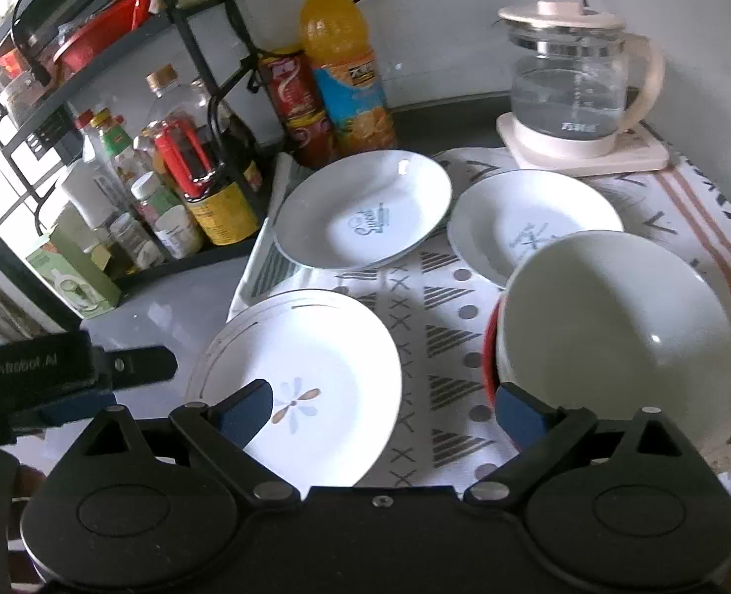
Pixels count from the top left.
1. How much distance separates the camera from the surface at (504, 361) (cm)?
16.9
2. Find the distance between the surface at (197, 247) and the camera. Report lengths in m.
0.476
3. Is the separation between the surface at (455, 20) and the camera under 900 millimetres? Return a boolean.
true
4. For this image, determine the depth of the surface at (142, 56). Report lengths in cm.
38.6
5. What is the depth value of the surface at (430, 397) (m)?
0.281
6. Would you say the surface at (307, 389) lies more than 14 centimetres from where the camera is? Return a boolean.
true
